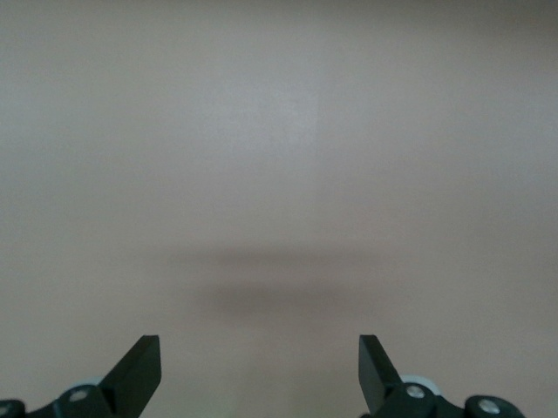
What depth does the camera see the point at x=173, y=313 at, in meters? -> ~0.649 meters.
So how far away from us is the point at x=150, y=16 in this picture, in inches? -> ~23.0 inches.
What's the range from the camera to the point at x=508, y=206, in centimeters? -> ~63.4 centimeters.
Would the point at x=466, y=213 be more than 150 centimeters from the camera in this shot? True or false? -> False.
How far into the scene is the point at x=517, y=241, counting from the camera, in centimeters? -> ~64.2 centimeters.
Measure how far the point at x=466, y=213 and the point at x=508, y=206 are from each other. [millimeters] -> ~83 millimeters.
